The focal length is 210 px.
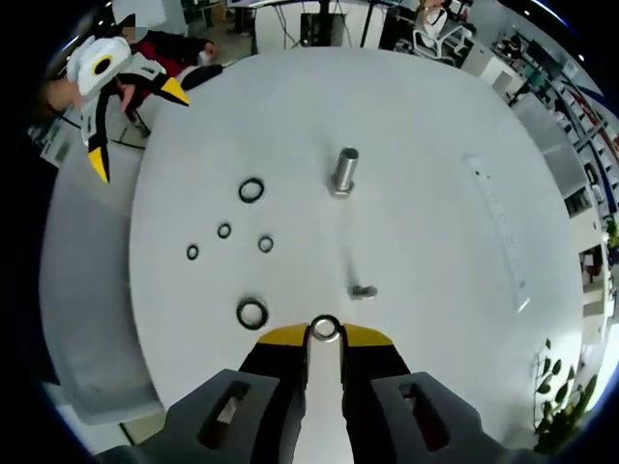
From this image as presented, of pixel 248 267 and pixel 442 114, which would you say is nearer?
pixel 248 267

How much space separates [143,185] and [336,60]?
0.485 meters

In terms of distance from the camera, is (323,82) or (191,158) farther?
(323,82)

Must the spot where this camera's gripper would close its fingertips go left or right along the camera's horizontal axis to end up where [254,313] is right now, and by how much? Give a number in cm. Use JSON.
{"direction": "left", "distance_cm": 6.9}

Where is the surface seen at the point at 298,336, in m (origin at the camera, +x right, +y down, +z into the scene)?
(-0.009, 0.046, 0.086)

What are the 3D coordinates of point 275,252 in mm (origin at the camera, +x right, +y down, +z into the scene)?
(-45, 18, 217)

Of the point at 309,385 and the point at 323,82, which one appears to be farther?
the point at 323,82

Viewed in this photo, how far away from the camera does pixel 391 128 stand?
0.283m

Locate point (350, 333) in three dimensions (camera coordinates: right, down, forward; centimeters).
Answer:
(1.7, 4.9, 9.4)

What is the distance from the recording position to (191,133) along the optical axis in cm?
26.9

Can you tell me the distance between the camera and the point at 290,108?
287mm

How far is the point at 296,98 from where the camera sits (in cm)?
29.7

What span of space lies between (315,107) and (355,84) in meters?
0.123

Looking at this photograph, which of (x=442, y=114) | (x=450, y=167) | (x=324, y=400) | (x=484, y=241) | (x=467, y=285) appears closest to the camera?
(x=324, y=400)

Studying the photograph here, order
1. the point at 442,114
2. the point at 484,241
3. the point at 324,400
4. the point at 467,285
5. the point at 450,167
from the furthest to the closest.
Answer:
1. the point at 442,114
2. the point at 450,167
3. the point at 484,241
4. the point at 467,285
5. the point at 324,400

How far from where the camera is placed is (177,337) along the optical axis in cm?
18.0

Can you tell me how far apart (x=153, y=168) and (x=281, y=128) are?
227mm

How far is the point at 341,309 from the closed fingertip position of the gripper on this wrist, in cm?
8.0

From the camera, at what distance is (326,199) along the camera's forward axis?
0.238 metres

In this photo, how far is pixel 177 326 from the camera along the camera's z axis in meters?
0.184

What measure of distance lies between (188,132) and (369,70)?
409mm

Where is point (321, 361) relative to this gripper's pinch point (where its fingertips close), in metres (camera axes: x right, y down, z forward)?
(0.001, 0.068, 0.059)

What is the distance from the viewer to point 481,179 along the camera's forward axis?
267mm

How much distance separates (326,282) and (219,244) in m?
0.128

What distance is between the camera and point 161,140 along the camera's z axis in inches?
10.51

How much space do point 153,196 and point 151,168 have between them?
0.065m

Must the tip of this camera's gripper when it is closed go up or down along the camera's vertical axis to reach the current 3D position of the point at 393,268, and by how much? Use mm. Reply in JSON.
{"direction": "up", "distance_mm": 26}
